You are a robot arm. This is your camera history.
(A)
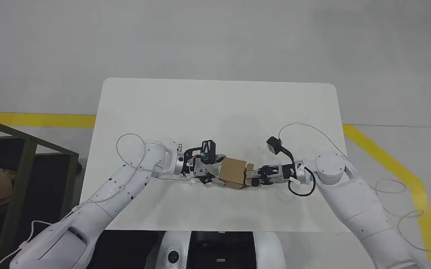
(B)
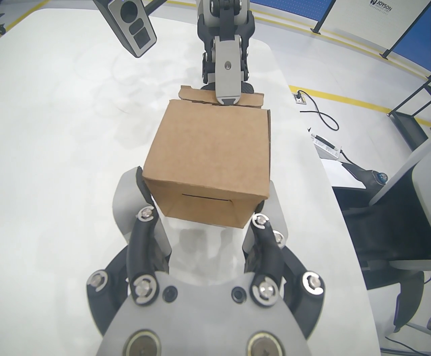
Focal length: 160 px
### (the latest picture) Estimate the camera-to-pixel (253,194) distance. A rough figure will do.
Approx. 4 inches

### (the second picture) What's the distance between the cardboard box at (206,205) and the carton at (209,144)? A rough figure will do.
Approx. 2 inches

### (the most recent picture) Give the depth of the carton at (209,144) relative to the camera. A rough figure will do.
Approx. 4 inches

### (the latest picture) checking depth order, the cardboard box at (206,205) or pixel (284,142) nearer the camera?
The cardboard box at (206,205)

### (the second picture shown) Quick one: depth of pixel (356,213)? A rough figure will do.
Approx. 20 inches

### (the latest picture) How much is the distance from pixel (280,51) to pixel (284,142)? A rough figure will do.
Approx. 85 inches

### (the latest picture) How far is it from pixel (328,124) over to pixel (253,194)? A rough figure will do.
Approx. 63 inches

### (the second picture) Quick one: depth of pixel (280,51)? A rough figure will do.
Approx. 69 inches

